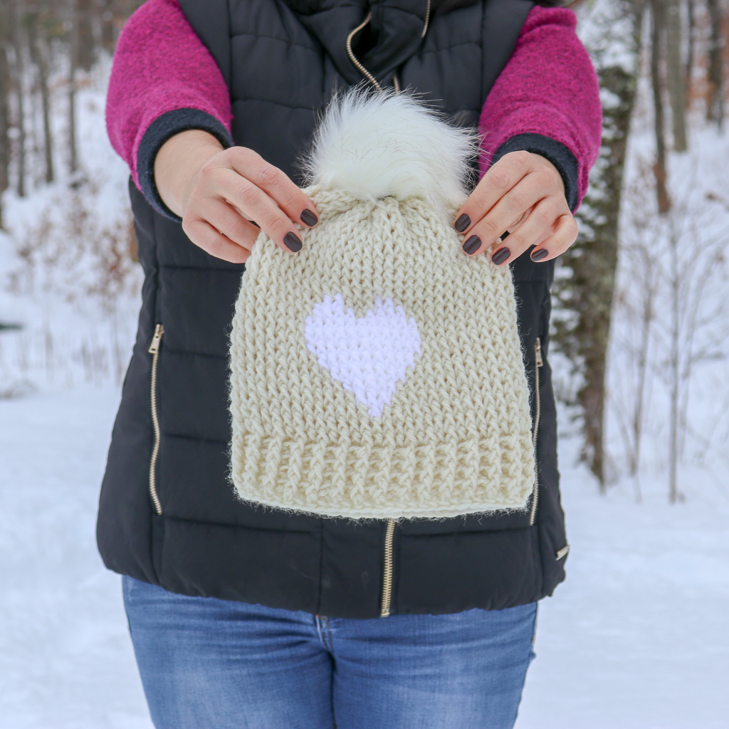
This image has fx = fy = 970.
longest extent of the knit hat at (x=381, y=337) ... 31 cm
the faux fur pom-pom at (x=390, y=149) estimated length ... 11 cm
the sweater cuff at (x=161, y=137) width, estimated ... 7 cm
the knit hat at (x=381, y=337) width ... 21 cm
3D distance between the knit hat at (x=381, y=337) and the vest zipper at (x=154, y=416) ... 24 cm
